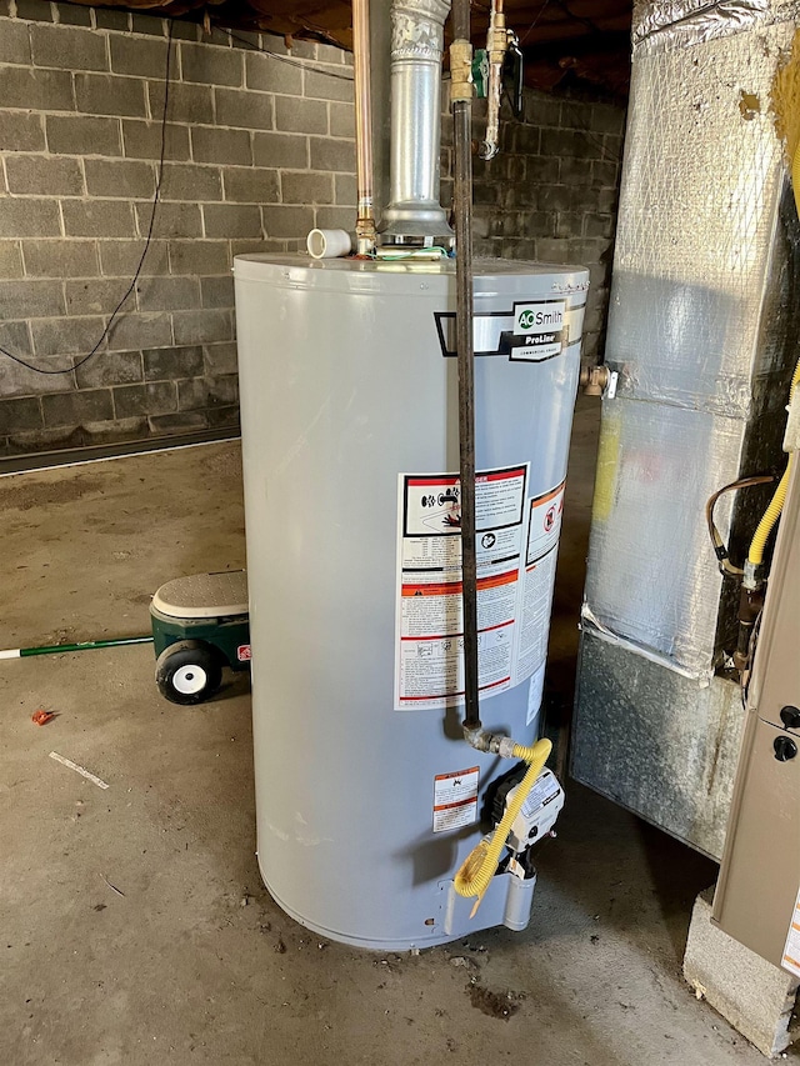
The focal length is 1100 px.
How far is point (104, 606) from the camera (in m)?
3.27
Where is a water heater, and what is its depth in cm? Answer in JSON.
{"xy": [395, 575], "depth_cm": 168.3}
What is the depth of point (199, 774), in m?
2.48
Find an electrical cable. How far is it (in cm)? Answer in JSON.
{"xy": [713, 526], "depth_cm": 189.0}
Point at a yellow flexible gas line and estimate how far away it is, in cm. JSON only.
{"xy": [499, 837], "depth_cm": 180.0}
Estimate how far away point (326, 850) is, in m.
1.91
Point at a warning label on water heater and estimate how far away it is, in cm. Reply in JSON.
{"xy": [498, 584], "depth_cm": 174.0}
